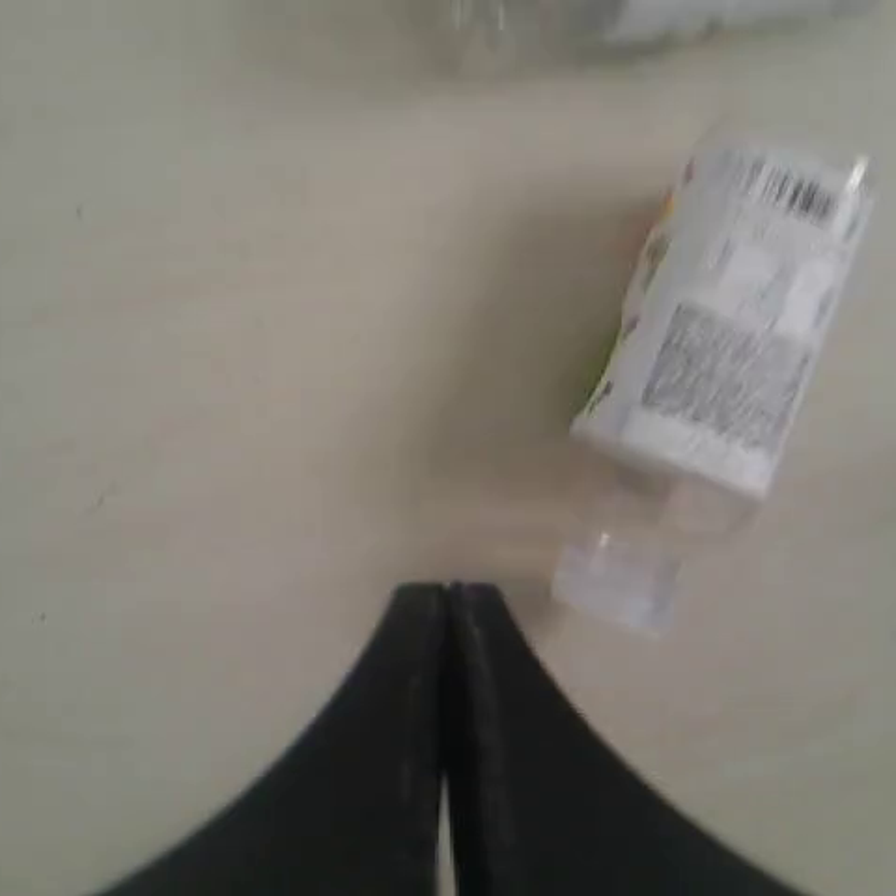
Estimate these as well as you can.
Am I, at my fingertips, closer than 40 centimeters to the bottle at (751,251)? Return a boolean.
true

